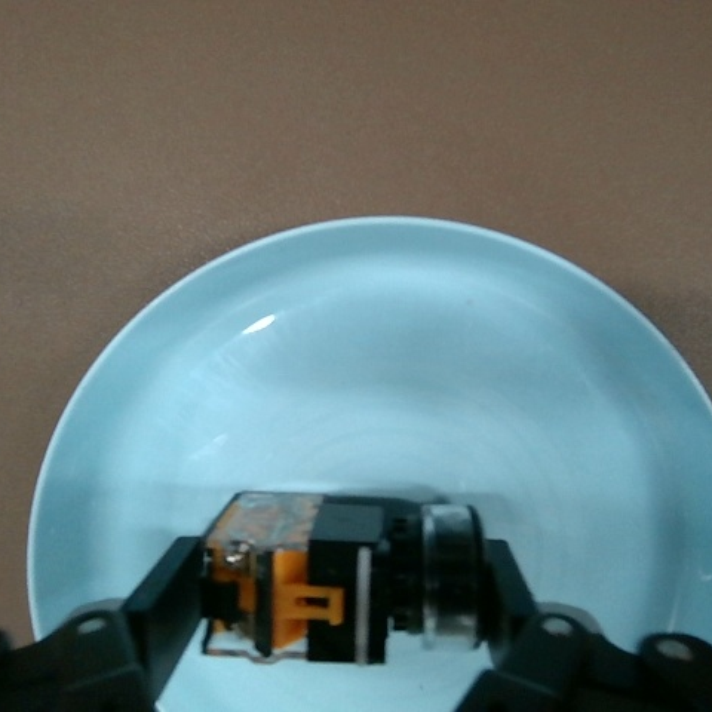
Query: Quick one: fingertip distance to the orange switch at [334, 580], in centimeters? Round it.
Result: roughly 4 cm
